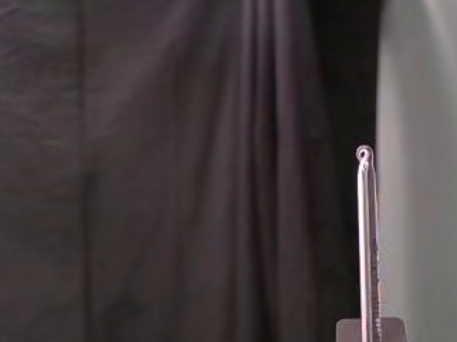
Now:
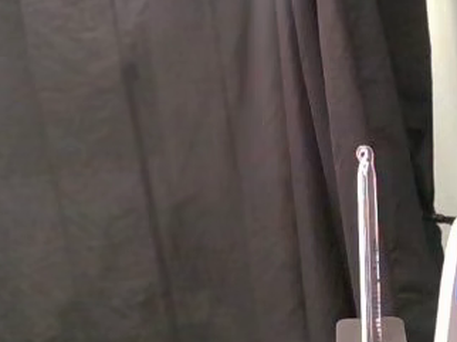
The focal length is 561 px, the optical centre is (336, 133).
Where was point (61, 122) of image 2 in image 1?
[9, 225]
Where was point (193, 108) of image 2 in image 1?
[146, 223]
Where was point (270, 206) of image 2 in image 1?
[210, 329]
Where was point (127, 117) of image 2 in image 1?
[77, 226]
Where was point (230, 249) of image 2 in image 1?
out of view
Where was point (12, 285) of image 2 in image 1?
out of view
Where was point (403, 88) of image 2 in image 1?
[350, 222]
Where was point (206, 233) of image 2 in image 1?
out of view
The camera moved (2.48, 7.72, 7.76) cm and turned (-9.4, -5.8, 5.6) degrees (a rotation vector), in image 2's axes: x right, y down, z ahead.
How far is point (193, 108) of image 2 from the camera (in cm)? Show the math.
Same point in image 1: (146, 223)
Lens distortion: small
Corrected for the turn = (146, 223) rotated by (9.4, 5.8, -5.6) degrees = (215, 144)
Parallax in y = 144 - 108 = 36 px
Pixels from centre = 144 - 133 = 11 px
Depth = (focal length * move down - pixels from centre * move ahead) / parallax = (561 * 7.72 - 11 * 7.76) / 36 = (4330.92 - 85.36) / 36 = 4245.56 / 36 = 117.9 cm
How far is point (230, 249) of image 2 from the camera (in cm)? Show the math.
Same point in image 1: out of view, so can't triangulate
Depth ~ 114.2 cm
